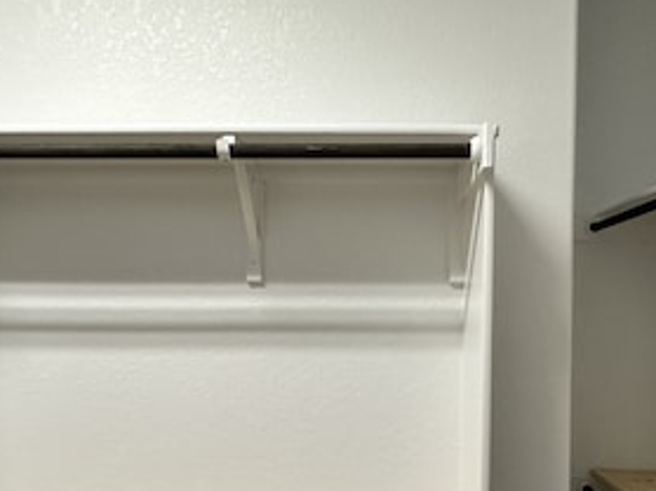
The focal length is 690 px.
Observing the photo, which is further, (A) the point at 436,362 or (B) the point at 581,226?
(B) the point at 581,226

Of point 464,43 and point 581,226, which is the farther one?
point 581,226

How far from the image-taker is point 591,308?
2.23 meters

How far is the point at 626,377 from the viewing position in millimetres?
2200

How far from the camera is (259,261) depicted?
1.62 m

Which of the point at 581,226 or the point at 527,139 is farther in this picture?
the point at 581,226

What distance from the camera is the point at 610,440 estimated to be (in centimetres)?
218

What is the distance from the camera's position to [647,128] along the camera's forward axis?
2340 millimetres

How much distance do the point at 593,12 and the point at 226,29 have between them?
1.33 metres

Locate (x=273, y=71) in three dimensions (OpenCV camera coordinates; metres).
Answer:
(-0.12, -0.39, 1.67)

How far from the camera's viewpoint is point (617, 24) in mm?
2373

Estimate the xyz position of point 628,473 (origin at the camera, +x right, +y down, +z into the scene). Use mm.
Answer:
(981, 743, 2112)

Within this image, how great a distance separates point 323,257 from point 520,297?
468mm

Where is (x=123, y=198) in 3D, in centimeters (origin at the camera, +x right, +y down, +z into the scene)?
(-48, -10, 168)

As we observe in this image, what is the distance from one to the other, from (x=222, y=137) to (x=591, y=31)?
1517mm

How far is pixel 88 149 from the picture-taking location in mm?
1462

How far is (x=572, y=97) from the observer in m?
1.61

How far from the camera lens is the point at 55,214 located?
1.69 m

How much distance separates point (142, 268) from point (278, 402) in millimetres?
454

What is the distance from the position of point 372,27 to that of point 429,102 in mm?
215

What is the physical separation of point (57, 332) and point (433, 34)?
1.12 m
